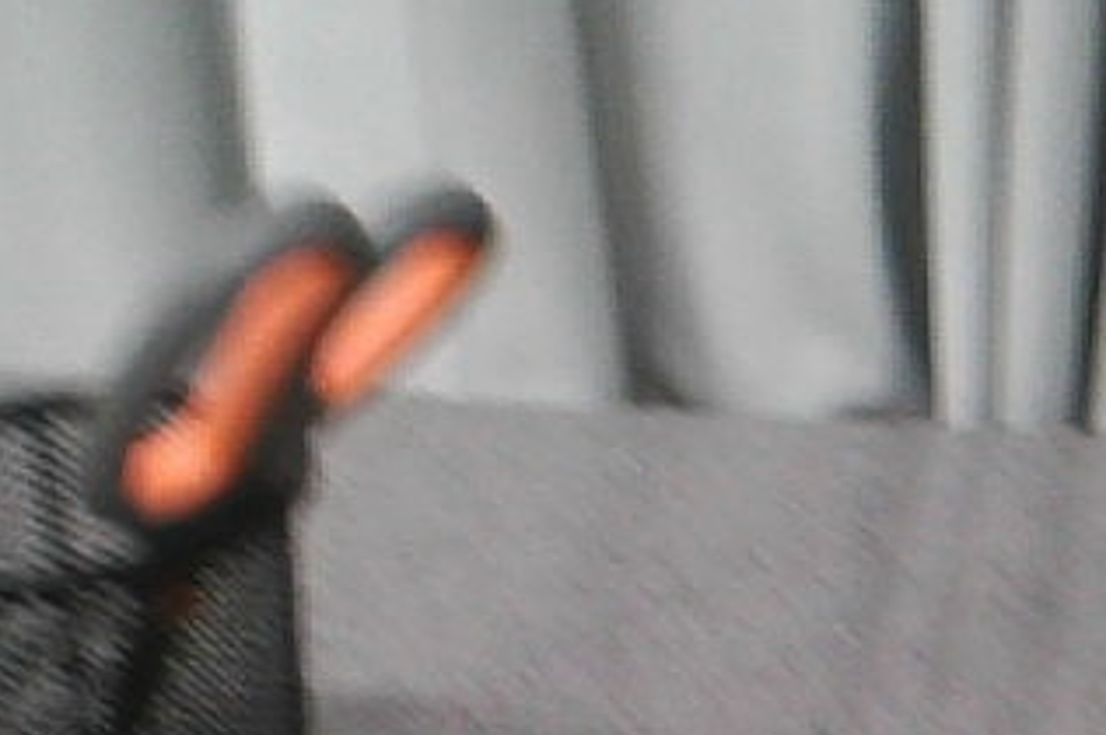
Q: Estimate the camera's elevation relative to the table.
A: About 8.9 in.
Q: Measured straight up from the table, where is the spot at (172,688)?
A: About 2.5 in.
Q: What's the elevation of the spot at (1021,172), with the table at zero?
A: About 3.4 in.
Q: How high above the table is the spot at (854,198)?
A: About 2.7 in.
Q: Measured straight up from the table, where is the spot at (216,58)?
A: About 4.2 in.
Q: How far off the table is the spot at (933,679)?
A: About 0.0 in.
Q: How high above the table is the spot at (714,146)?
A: About 3.3 in.
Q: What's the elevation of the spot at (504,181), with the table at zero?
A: About 3.0 in.
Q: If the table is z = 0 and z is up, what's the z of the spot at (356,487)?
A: About 0.0 in.
